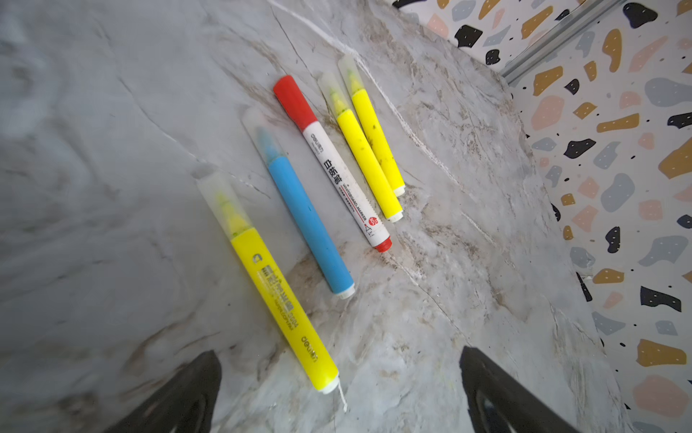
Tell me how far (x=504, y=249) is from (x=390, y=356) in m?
0.224

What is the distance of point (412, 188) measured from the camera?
0.811 ft

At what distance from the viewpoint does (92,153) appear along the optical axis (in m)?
0.123

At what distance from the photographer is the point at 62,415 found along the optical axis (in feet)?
0.314

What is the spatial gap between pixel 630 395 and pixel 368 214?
0.599m

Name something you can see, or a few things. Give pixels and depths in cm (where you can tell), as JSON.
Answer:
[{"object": "slim blue plastic pen", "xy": [306, 221], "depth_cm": 16.3}, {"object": "white-barrelled whiteboard marker", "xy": [346, 183], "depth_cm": 18.6}, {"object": "grey marble-patterned tabletop", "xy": [112, 187], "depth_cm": 12.3}, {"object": "frosted clear plastic caps", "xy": [221, 198]}]

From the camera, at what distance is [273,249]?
158 mm

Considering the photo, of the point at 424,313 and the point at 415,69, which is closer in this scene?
the point at 424,313

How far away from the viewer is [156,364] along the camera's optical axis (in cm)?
11.4

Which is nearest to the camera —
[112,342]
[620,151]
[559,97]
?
[112,342]

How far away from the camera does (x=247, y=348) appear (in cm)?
13.5

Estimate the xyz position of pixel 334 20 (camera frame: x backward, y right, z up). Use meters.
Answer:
(-0.258, -0.008, 0.204)

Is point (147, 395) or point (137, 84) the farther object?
point (137, 84)

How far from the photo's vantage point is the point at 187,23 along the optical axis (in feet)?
0.556

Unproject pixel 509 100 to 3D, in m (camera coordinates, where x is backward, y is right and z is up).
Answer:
(-0.480, 0.329, 0.234)

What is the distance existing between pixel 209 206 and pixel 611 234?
631 millimetres

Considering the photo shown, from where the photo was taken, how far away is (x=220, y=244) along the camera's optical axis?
5.60 inches

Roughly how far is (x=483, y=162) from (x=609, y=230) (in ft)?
1.005
